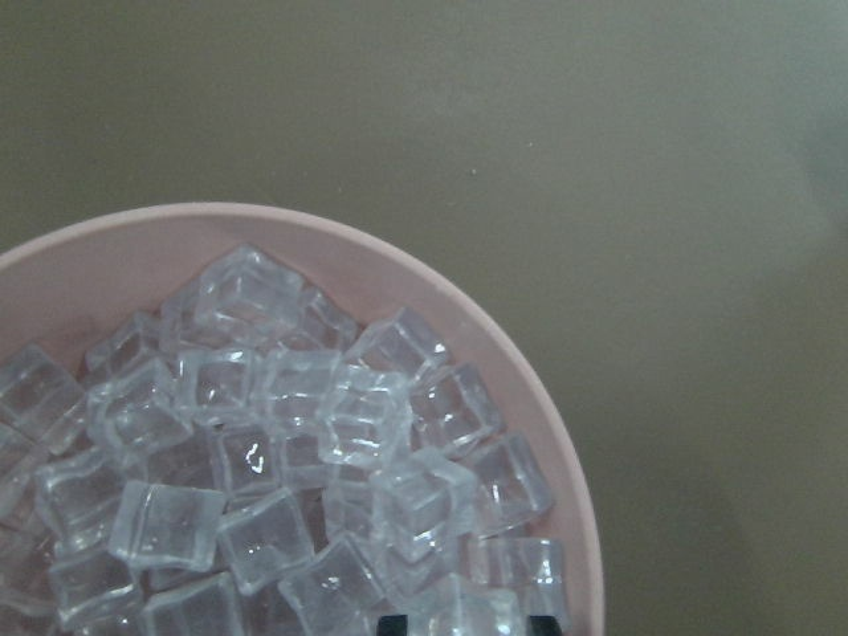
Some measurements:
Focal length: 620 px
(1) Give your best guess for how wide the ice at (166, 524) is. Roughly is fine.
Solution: 1 inch
